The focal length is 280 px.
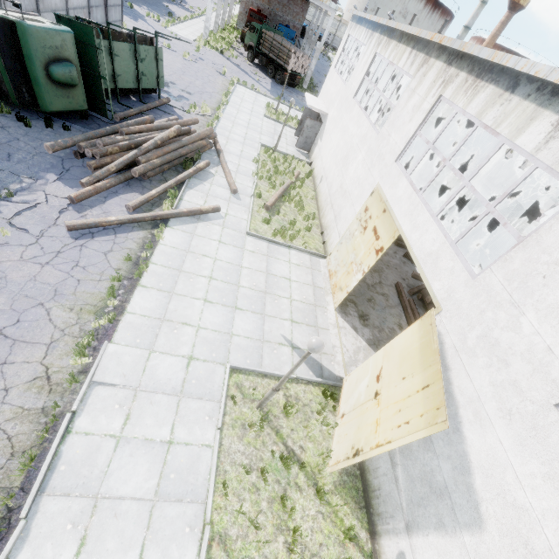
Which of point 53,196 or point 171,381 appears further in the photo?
point 53,196

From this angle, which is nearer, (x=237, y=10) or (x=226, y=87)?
(x=226, y=87)

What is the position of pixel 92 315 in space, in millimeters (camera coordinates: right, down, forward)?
(-4899, 948, 7309)

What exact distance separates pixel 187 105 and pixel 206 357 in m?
18.1

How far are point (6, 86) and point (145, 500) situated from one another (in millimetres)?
15430

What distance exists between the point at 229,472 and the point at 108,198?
9841 mm

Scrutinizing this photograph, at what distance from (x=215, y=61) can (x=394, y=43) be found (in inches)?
945

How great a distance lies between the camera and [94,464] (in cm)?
545

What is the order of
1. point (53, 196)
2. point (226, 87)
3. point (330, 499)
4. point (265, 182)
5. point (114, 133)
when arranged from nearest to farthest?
1. point (330, 499)
2. point (53, 196)
3. point (114, 133)
4. point (265, 182)
5. point (226, 87)

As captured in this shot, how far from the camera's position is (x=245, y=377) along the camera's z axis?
7738mm

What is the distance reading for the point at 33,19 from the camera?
10.9 metres

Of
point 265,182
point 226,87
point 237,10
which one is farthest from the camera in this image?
point 237,10

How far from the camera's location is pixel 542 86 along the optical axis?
5258 millimetres

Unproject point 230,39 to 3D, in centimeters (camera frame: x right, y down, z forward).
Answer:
(-679, -3300, 3847)

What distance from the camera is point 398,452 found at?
6.20 meters

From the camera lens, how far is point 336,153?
49.8 ft

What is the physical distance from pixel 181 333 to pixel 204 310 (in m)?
1.06

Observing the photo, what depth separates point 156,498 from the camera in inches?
215

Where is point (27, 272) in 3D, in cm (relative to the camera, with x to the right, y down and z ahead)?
(-669, -17, 742)

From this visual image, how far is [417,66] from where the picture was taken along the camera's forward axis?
9617mm

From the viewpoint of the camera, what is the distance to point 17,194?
352 inches

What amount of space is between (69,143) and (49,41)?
3.87 metres

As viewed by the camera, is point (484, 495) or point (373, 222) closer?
point (484, 495)
